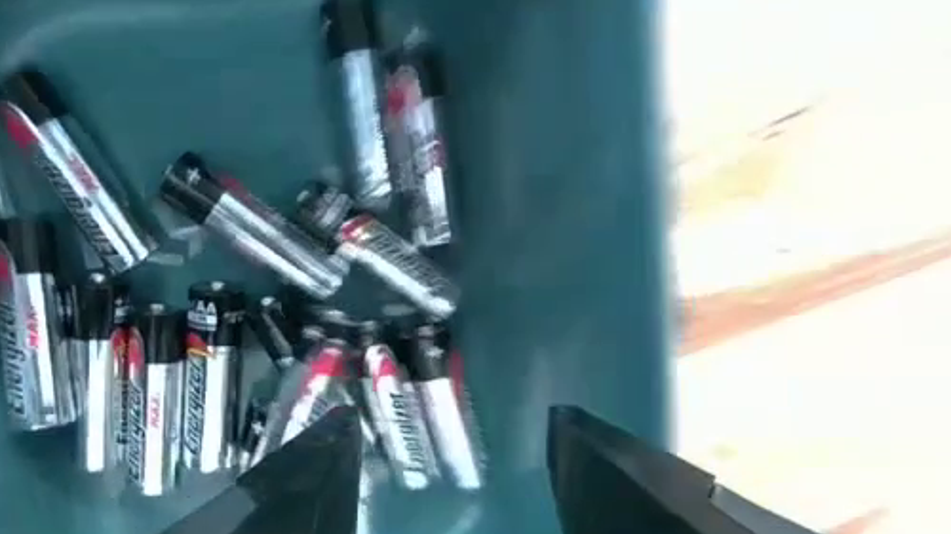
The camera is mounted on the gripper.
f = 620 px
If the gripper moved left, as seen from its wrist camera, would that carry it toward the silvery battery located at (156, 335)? yes
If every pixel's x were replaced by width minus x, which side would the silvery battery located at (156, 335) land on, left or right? right
